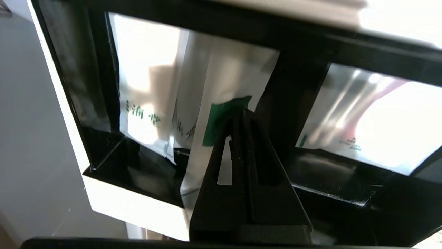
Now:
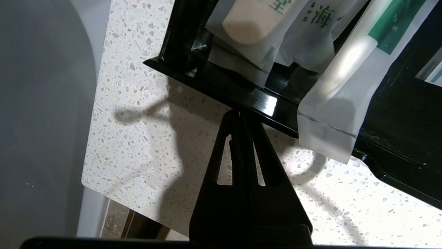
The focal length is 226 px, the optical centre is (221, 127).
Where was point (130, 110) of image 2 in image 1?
hidden
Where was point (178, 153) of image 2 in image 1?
hidden
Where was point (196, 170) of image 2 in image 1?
hidden
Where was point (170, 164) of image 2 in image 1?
hidden
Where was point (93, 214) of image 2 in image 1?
hidden
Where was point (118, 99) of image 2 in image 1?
hidden
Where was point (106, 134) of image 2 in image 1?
hidden
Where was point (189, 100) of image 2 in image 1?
hidden
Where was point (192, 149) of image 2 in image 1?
hidden
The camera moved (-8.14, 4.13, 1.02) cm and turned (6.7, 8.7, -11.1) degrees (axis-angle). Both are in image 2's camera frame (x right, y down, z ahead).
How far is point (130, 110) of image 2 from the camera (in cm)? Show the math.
In image 1: hidden, so can't triangulate
Depth by eye ≈ 19.2 cm
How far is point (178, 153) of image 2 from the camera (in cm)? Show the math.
In image 1: hidden, so can't triangulate
Depth by eye ≈ 20.0 cm
